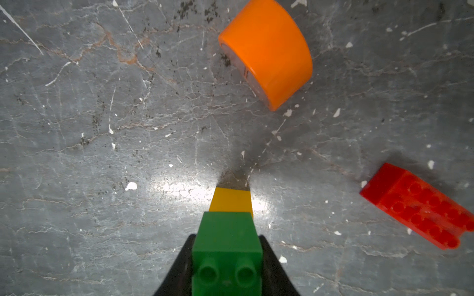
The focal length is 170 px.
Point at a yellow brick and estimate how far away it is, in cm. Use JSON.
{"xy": [231, 199], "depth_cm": 13.4}
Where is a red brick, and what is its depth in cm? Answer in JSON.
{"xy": [420, 205], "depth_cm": 12.0}
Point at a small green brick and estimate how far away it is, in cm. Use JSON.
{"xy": [226, 240], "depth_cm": 8.2}
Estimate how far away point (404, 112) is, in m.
0.127
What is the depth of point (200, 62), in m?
0.131
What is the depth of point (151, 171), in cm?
15.4
